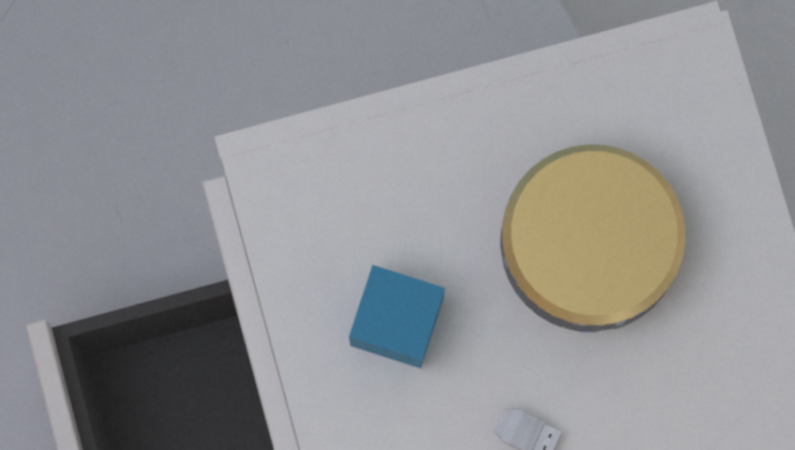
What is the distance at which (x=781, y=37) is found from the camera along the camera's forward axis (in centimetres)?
239.5

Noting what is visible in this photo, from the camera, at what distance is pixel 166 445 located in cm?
171.3

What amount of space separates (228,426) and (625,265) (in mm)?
488

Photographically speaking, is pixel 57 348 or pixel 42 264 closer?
pixel 57 348

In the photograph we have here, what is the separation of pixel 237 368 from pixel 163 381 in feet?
0.15

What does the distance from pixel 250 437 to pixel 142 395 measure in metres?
0.07

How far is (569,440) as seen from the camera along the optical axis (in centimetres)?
130.9

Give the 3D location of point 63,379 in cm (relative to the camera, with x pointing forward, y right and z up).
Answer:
(161.5, -19.3, -8.9)

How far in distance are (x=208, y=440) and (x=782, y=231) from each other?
19.96 inches

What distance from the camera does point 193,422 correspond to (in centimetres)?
171.6

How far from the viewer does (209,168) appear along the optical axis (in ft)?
5.76

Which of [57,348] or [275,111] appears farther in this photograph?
[275,111]

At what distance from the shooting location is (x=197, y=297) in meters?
1.63

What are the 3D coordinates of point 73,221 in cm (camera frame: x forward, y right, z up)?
(175.1, -20.3, 0.2)

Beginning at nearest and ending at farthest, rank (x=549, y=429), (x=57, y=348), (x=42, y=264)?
(x=549, y=429) < (x=57, y=348) < (x=42, y=264)

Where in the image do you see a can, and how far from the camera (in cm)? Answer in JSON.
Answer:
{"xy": [592, 238], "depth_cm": 128.9}

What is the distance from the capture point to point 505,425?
1.30m

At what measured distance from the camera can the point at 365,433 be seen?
130.9 centimetres
